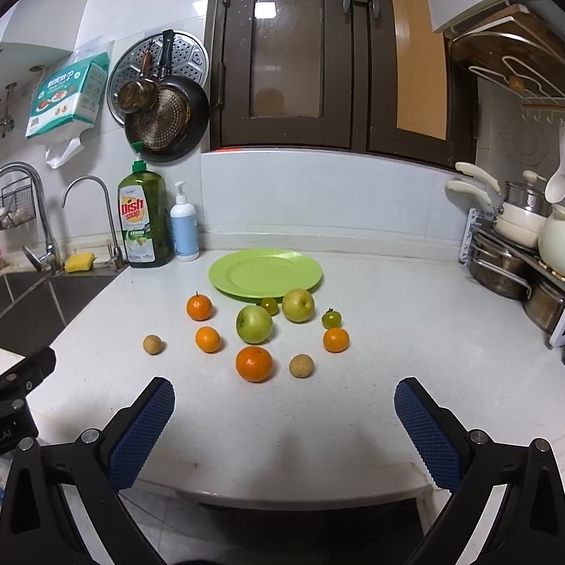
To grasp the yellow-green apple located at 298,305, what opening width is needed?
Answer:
about 4.9cm
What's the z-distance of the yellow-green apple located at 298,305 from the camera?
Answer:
about 38.4cm
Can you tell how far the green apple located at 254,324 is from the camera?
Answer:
about 34.0cm
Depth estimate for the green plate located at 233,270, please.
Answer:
about 54.6cm
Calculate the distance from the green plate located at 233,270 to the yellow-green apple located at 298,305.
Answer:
about 21.6cm
